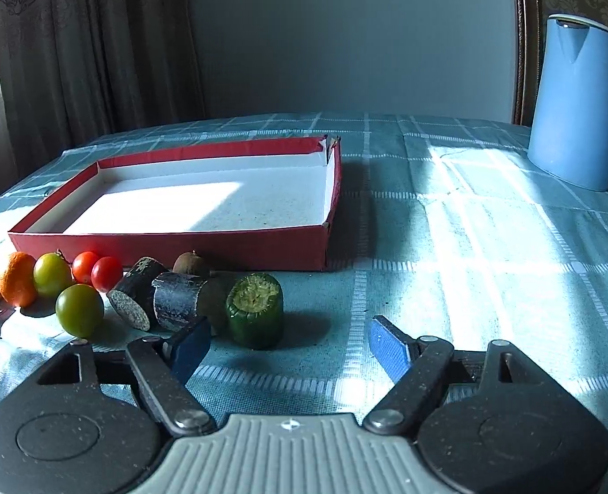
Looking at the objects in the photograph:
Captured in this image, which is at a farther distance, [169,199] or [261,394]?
[169,199]

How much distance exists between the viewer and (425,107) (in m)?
0.979

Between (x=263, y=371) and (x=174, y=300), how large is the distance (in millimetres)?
60

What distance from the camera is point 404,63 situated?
0.925 m

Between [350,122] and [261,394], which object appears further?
[350,122]

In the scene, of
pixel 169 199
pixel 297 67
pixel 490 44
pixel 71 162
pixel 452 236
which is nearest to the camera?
pixel 452 236

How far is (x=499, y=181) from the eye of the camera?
0.325 m

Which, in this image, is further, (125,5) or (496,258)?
(125,5)

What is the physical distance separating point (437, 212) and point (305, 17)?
41.13 inches

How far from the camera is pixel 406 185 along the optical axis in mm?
321

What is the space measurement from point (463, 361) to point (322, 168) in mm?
305

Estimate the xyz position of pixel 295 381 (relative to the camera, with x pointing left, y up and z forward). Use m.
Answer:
(0.004, -0.063, 0.147)

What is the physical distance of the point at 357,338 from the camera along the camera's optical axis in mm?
170

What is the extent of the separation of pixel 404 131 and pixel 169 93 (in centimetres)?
105.4

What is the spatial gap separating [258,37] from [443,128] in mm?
910

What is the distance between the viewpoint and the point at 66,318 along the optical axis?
16.2 cm

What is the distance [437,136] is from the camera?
46.5cm

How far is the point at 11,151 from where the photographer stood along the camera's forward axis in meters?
0.614

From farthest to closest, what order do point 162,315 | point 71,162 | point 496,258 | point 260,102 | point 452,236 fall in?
point 260,102
point 71,162
point 452,236
point 496,258
point 162,315

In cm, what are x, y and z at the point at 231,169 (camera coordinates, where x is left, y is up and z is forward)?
(8.5, 9.2, 37.6)

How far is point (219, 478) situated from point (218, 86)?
1.441 m

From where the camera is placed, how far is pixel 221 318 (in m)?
0.181

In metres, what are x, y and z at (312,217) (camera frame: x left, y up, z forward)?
(-0.007, 0.025, 0.278)
